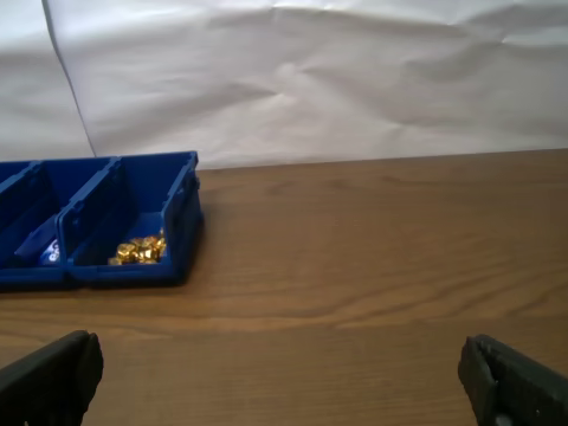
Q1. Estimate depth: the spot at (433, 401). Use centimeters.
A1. 25.9 cm, roughly.

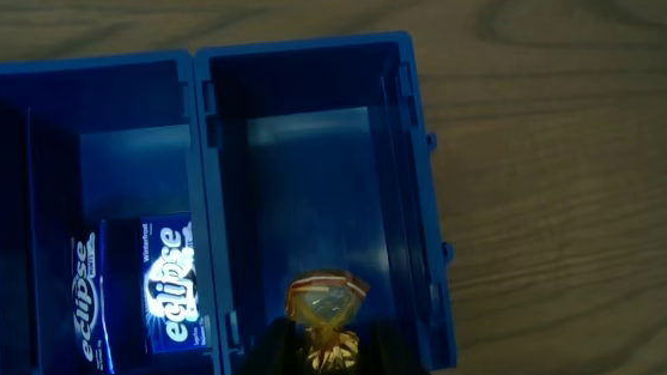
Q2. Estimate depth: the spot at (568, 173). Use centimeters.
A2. 26.9 cm, roughly.

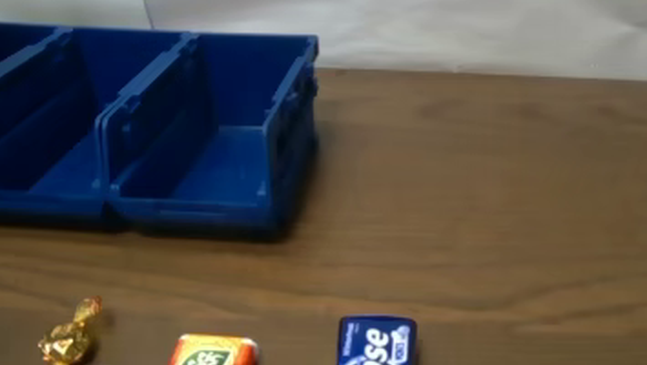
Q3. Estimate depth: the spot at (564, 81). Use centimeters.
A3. 57.2 cm, roughly.

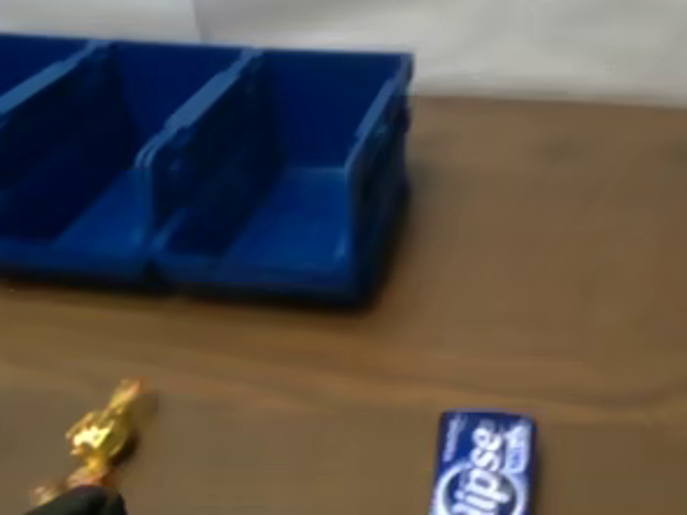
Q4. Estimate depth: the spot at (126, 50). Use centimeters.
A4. 50.5 cm, roughly.

